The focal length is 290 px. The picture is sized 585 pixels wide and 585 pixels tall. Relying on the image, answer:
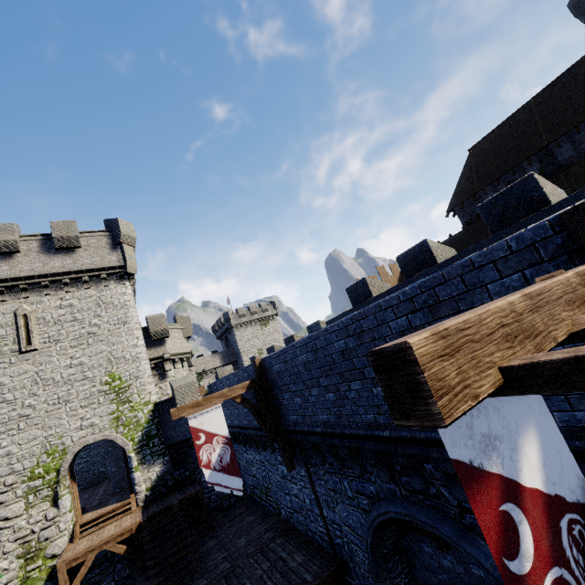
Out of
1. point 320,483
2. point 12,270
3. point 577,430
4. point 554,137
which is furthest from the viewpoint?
point 554,137

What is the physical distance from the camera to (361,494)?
26.5 feet

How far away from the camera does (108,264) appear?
19438 mm

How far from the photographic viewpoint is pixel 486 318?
1.42 metres

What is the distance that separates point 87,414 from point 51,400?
1943mm

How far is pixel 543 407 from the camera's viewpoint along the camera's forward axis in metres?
2.02

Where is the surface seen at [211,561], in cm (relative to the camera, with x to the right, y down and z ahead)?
(-336, 1119, 1216)

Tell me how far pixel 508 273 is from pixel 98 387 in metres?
20.4

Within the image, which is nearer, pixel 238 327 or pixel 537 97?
pixel 537 97

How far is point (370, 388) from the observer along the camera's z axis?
629 cm

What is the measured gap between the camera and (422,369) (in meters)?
1.11

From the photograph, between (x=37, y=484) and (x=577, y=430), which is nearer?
(x=577, y=430)

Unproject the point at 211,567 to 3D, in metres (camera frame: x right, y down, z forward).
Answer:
(-3.26, 11.06, 11.77)

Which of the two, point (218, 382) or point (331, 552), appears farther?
point (218, 382)

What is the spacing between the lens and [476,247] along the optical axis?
739cm

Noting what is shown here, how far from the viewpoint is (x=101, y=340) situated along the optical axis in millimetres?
18062

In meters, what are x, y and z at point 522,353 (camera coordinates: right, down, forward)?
(1.13, 0.30, 1.44)

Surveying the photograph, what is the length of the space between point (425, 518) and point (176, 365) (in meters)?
22.2

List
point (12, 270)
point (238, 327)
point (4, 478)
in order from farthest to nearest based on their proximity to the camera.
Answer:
point (238, 327) → point (12, 270) → point (4, 478)

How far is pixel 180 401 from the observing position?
17156 mm

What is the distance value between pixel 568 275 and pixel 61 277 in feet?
74.7

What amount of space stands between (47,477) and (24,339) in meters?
7.39

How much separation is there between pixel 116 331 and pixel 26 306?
15.9ft
